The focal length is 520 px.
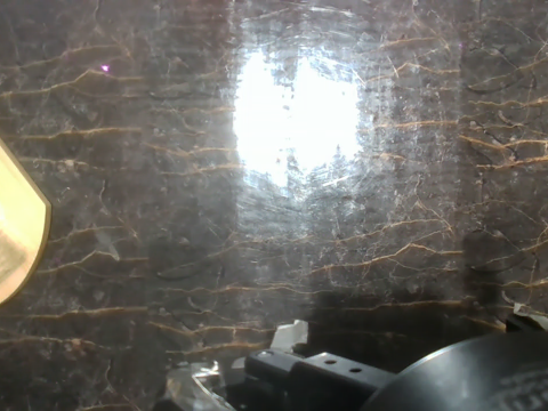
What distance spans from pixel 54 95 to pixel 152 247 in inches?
5.79

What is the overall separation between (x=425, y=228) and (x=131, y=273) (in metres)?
0.244

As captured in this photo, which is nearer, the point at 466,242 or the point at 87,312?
the point at 466,242

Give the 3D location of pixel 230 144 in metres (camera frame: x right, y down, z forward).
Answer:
(-0.036, -0.050, 0.428)

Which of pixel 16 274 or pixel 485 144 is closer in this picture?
pixel 485 144

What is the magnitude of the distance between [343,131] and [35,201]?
255 millimetres

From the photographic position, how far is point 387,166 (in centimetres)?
41.6

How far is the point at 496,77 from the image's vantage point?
16.05 inches

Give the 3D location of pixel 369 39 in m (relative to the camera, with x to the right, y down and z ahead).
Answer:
(0.077, -0.135, 0.416)

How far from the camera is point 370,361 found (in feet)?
1.382

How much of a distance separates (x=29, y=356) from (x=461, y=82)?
0.420 metres

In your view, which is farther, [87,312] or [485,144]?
[87,312]

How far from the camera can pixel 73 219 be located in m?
0.440

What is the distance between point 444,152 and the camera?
1.352ft

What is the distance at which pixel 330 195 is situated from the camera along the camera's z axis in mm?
421

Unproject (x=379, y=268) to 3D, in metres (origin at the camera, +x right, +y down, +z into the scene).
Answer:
(0.087, 0.052, 0.418)

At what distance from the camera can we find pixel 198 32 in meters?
0.428

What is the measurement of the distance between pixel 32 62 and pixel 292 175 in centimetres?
23.1

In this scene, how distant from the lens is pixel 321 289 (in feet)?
1.387

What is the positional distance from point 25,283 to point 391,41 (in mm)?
359

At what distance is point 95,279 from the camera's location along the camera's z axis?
440 millimetres
